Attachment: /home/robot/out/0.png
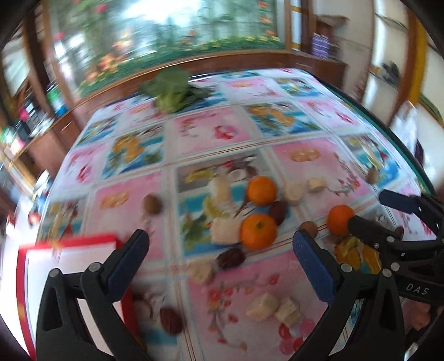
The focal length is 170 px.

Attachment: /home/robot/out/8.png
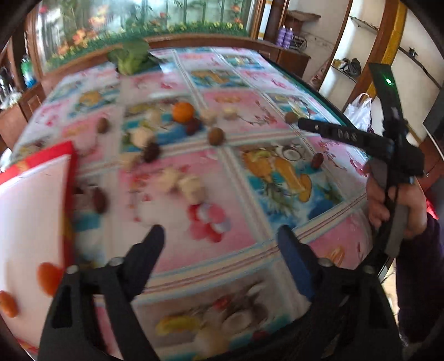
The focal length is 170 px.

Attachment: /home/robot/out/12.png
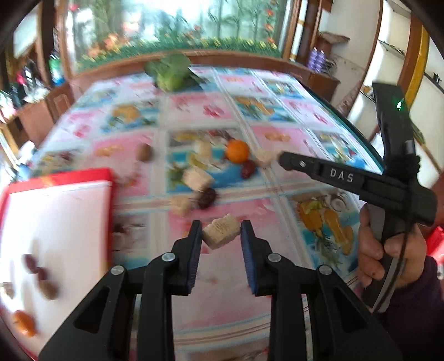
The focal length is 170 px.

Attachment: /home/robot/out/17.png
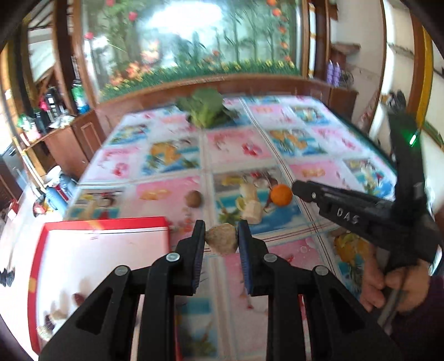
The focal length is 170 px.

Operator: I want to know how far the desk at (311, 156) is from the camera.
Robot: The depth at the desk at (311, 156) is 32.7 centimetres.
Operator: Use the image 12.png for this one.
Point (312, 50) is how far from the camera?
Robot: Seen from the camera, point (312, 50) lies at a depth of 98.3 centimetres.
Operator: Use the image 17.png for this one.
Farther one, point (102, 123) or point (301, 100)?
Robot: Ranking point (102, 123) and point (301, 100) by depth, the farther comes out as point (102, 123).
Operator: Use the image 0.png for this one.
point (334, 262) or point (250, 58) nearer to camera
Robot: Between point (334, 262) and point (250, 58), the one that comes first in depth is point (334, 262).
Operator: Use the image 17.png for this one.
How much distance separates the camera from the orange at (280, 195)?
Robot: The orange at (280, 195) appears at a camera distance of 23.0 centimetres.
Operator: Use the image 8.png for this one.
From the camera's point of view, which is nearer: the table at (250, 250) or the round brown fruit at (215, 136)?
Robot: Comparing the table at (250, 250) and the round brown fruit at (215, 136), the smaller distance from the camera belongs to the table.
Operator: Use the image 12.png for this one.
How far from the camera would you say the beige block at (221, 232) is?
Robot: The z-distance from the camera to the beige block at (221, 232) is 10.6 centimetres.
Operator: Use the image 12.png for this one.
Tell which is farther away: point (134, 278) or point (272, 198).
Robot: For point (134, 278) versus point (272, 198), the deeper object is point (272, 198).
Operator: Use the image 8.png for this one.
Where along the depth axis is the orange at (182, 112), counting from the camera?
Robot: The orange at (182, 112) sits 21.5 centimetres from the camera.
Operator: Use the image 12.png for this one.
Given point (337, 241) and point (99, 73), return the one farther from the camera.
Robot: Between point (337, 241) and point (99, 73), the one lying at greater depth is point (99, 73).
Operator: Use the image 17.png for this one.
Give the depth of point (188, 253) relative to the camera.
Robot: In camera coordinates, point (188, 253) has a depth of 8.3 centimetres.
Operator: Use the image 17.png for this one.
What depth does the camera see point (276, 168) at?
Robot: From the lens, point (276, 168) is about 30.0 centimetres away.
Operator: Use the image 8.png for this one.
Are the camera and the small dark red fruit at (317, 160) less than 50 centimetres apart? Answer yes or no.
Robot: Yes.
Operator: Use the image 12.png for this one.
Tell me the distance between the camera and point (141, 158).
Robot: Point (141, 158) appears at a camera distance of 21.3 centimetres.
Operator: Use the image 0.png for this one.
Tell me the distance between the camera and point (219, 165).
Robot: The z-distance from the camera to point (219, 165) is 23.2 centimetres.
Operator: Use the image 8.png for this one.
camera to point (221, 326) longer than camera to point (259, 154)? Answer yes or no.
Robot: No.
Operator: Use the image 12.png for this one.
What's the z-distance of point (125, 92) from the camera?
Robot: From where the picture was taken, point (125, 92) is about 37.9 centimetres away.
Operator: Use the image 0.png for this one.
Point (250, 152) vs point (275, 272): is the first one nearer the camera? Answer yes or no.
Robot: No.
